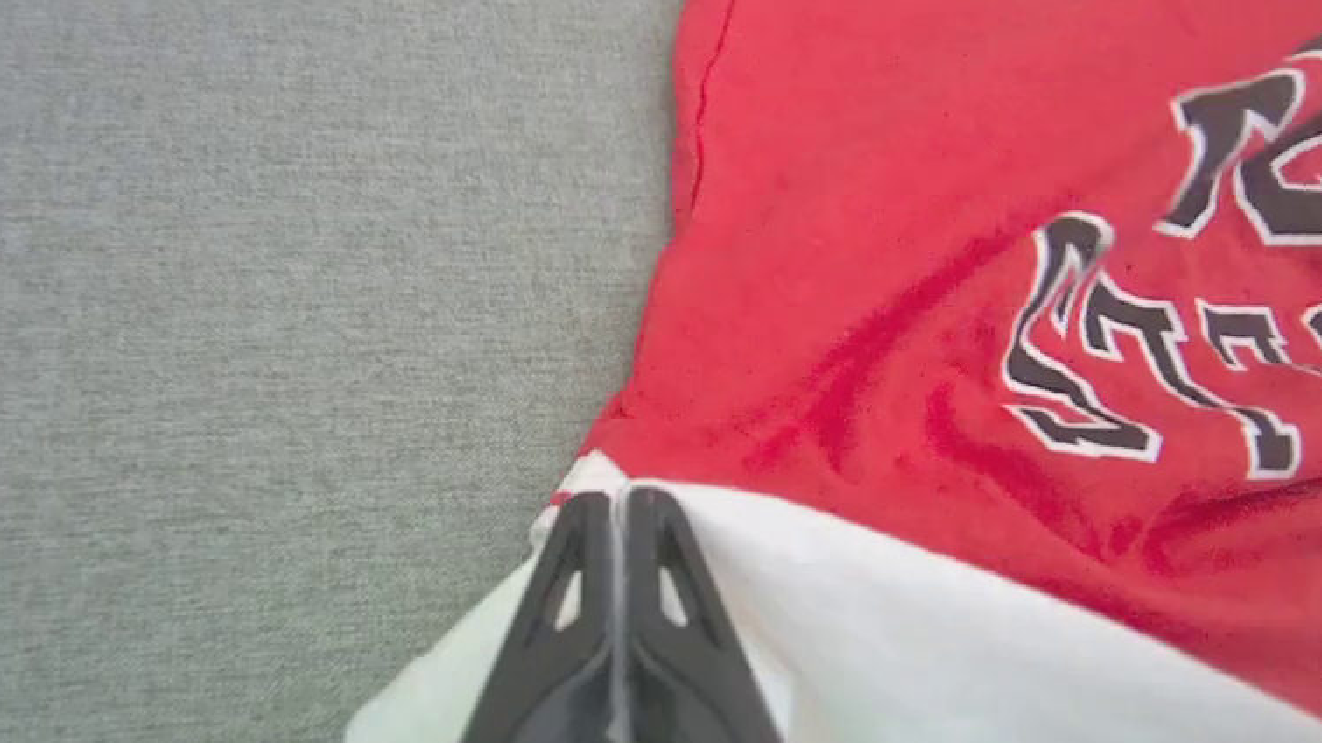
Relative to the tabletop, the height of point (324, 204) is 0 mm.
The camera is 146 mm above the tabletop.
